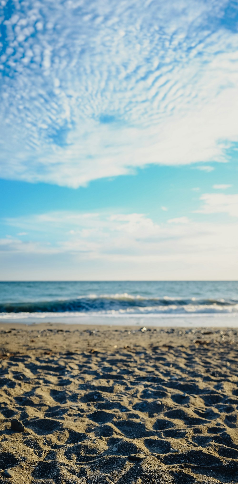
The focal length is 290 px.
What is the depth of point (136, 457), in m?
2.500
